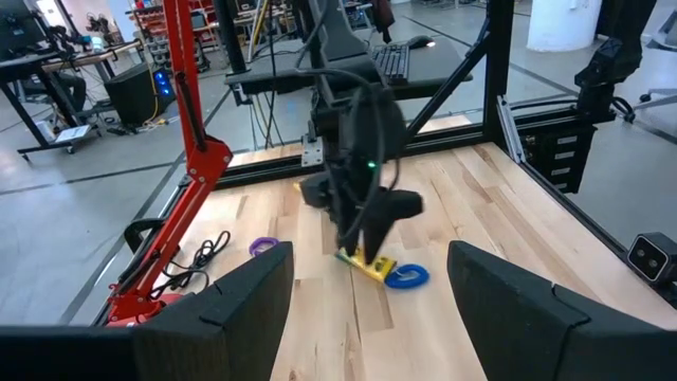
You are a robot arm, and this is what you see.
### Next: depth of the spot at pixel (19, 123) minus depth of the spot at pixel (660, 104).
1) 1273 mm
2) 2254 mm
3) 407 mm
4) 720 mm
2

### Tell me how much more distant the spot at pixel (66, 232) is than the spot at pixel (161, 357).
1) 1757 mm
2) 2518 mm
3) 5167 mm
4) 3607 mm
2

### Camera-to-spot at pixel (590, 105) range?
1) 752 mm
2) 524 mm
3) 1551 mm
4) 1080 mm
1

